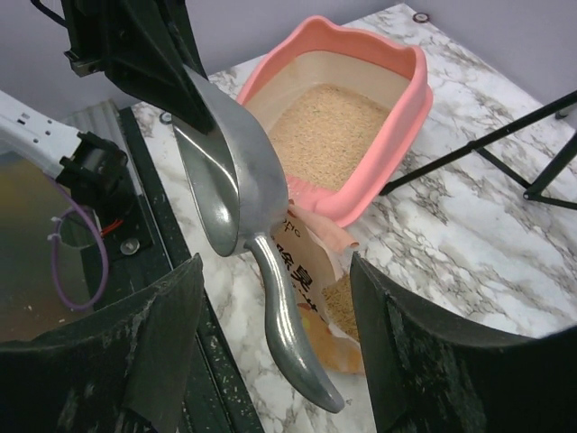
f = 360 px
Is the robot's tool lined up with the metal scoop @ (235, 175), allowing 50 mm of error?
yes
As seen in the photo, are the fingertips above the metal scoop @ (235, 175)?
no
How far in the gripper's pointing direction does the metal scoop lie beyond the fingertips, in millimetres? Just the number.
53
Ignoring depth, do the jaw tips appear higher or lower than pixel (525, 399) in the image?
higher
